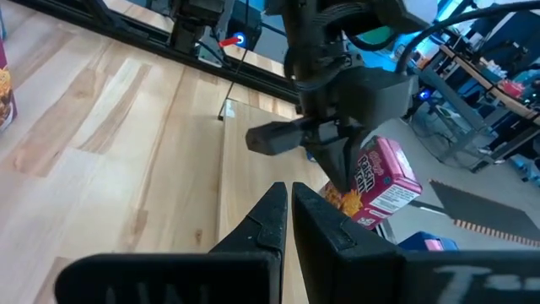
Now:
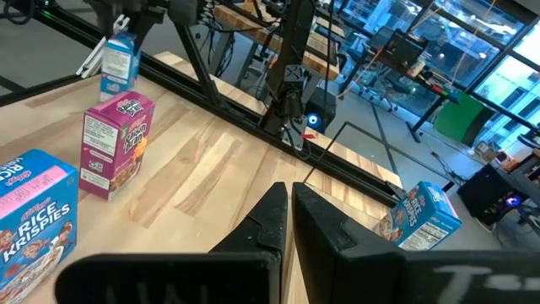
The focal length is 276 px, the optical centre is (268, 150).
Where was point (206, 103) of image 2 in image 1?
[94, 23]
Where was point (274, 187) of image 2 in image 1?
on the gripper
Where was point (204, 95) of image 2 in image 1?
[89, 13]
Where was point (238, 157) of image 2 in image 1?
[149, 83]
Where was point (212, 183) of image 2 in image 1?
[121, 116]
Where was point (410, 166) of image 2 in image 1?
hidden
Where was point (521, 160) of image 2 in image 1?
[431, 57]
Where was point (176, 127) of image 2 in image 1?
[60, 58]
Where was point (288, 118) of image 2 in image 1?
[202, 32]
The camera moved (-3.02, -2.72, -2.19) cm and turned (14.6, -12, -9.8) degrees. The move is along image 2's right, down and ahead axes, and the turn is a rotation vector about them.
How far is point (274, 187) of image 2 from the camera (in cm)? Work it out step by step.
Match in image 1: it moves with the camera, so can't triangulate
Depth by eye ≈ 10.0 cm
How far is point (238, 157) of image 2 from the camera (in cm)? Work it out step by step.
Match in image 1: (149, 83)
Lens distortion: small
Without the rotation = (149, 83) rotated by (-14.6, 12, 9.8) degrees = (221, 144)
Disparity in x = 221 - 238 = -17 px
Pixels from centre = 221 - 268 = -47 px
Depth = (focal length · move right - pixels from centre · move ahead) / disparity = (276 · (-3.02) - (-47) · (-2.19)) / (-17) = (-833.52 - 102.93) / (-17) = -936.45 / (-17) = 55.1 cm
